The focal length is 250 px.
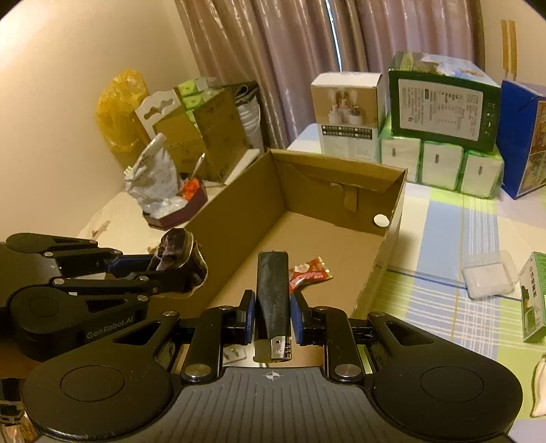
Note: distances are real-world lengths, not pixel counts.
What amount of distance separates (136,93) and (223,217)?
130.9cm

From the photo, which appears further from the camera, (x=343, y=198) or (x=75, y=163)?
(x=75, y=163)

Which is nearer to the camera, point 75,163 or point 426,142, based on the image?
point 426,142

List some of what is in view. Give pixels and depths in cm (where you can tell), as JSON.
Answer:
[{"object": "black lighter", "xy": [272, 290], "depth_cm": 15.3}, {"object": "clear plastic case", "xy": [489, 278]}, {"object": "checked tablecloth", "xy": [444, 300], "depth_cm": 28.2}, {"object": "green carton", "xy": [534, 296]}]

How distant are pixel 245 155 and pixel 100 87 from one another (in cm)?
104.2

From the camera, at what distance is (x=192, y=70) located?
1.589 meters

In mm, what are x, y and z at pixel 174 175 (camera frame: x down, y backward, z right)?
(-276, -1093, -445)

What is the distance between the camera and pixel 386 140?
1.368 ft

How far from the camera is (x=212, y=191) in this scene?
1.127m

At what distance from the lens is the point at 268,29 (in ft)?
3.773

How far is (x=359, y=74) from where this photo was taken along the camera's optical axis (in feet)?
1.441

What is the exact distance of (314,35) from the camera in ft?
3.600

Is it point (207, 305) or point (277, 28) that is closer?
point (207, 305)

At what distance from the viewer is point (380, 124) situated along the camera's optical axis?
447 millimetres

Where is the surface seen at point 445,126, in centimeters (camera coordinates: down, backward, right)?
(-18.8, -33.7, 29.9)

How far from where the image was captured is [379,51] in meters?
1.010

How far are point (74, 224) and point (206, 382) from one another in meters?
1.666

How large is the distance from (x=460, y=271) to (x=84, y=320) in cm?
42.3
